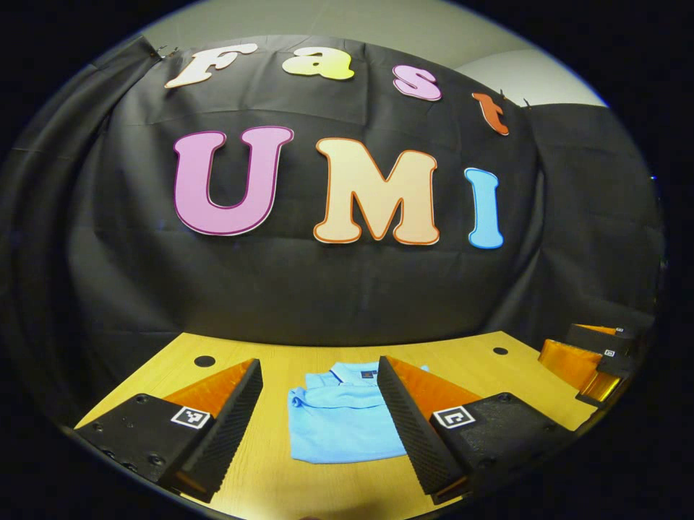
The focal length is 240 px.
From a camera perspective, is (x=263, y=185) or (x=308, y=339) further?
(x=308, y=339)

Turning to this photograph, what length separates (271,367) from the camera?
431 mm

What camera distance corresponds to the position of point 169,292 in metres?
0.452

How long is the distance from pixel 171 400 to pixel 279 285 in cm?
45.6

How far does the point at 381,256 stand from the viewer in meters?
0.549

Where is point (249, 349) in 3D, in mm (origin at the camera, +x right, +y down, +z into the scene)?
(-232, 249, 489)

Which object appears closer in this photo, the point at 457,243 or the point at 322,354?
the point at 322,354

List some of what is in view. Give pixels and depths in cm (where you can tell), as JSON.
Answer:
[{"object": "wooden table", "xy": [265, 477]}, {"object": "light blue shirt", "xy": [341, 419], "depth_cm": 29.3}]

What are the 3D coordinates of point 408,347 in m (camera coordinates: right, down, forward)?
(0.172, 0.267, 0.571)

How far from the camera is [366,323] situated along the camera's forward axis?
1.880 feet

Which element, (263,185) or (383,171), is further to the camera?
(383,171)

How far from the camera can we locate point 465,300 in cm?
61.2

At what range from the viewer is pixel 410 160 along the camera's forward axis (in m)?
0.549

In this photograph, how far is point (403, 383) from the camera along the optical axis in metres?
0.104

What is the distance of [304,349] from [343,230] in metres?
0.340

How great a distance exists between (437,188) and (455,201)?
68mm

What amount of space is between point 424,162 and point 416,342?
22.50 inches

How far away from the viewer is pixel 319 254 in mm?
518
